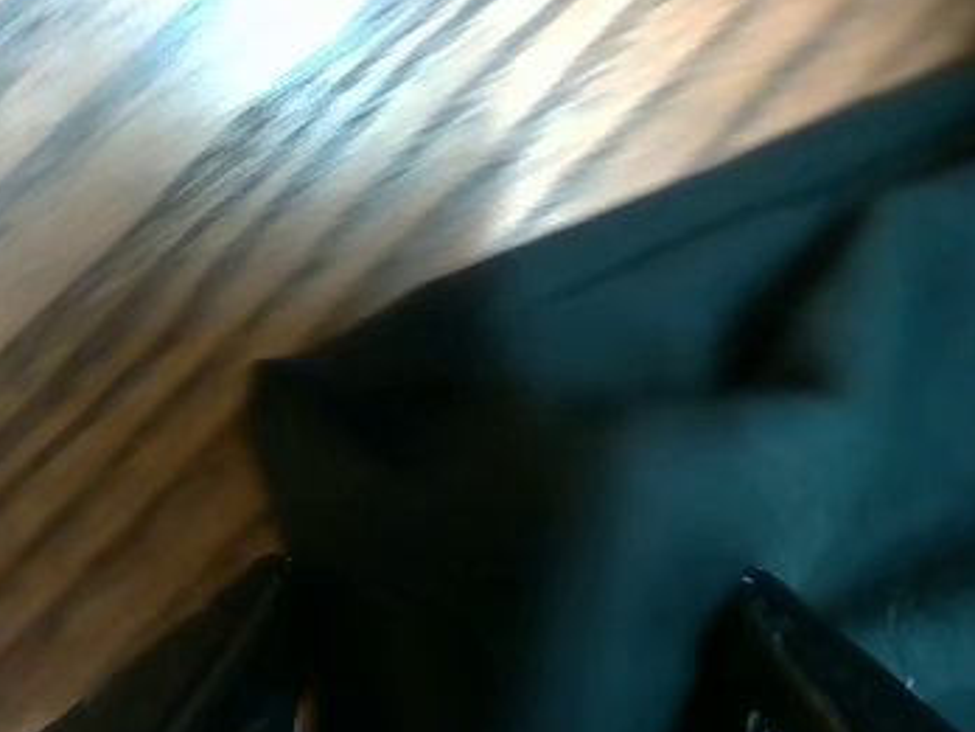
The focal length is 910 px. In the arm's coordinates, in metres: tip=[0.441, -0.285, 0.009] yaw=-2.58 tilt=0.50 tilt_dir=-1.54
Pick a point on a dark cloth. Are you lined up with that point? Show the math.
Dark cloth: pixel (881, 422)
Spot straight below the gripper: (508, 605)
Error right in the picture ≈ 0.050 m
Error up in the picture ≈ 0.016 m
Picture right, in the arm's axes = (cos(yaw), sin(yaw)) = (cos(-2.58), sin(-2.58)) = (-0.846, -0.533)
Picture up, in the arm's axes = (-sin(yaw), cos(yaw)) = (0.533, -0.846)
Move = error right × picture right + error up × picture up = 0.050 × (-0.846, -0.533) + 0.016 × (0.533, -0.846) = (-0.034, -0.040) m
New position = tip + move = (0.441, -0.285) + (-0.034, -0.040) = (0.407, -0.325) m
Length of the move = √((-0.034)² + (-0.040)²) = 0.052 m
Lined up (within 0.02 m)? 0.052 ≥ 0.02, so no
